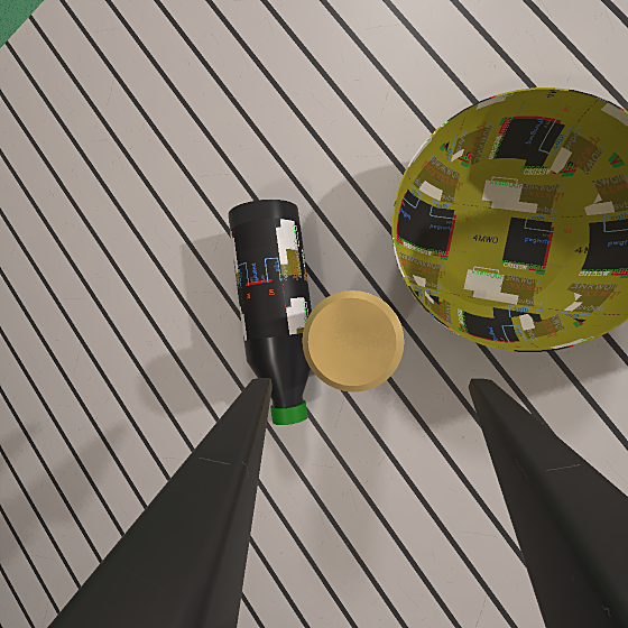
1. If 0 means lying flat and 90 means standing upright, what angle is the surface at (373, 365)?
Approx. 0 degrees.
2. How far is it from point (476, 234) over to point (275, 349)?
Approx. 191 mm.
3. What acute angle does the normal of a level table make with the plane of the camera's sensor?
Approx. 79 degrees.
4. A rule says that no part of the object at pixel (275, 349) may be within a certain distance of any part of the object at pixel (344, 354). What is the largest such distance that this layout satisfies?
Approx. 13 mm.
